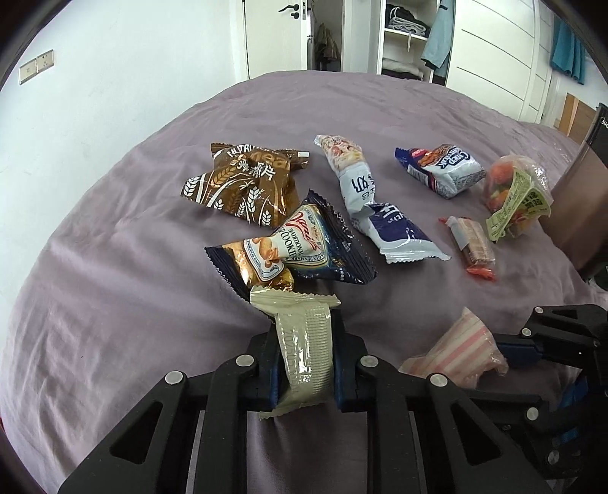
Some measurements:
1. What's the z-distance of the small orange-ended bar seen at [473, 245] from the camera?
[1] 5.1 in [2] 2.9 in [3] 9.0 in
[1]
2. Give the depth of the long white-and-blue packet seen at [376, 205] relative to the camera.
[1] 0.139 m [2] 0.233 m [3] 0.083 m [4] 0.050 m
[1]
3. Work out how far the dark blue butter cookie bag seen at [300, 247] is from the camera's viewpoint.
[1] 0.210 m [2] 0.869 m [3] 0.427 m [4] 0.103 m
[4]
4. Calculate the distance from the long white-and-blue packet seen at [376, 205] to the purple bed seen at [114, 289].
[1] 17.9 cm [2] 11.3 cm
[1]
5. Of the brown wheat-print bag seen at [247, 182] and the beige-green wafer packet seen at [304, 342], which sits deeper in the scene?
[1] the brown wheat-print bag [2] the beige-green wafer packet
[1]
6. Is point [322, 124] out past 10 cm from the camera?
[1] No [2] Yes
[2]
